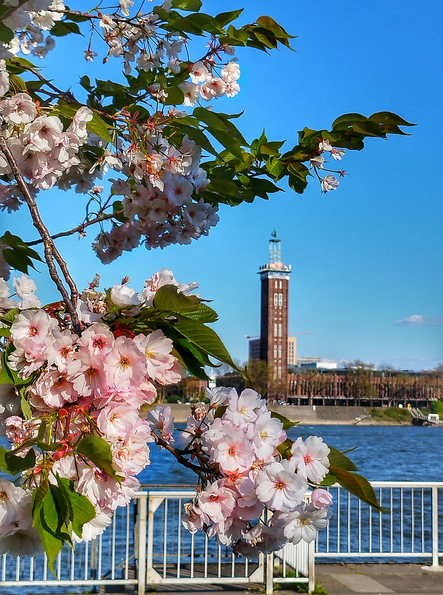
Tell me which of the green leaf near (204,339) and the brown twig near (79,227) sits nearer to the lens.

green leaf

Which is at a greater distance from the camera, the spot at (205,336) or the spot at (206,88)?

spot at (206,88)

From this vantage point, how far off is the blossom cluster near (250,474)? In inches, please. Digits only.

39.4

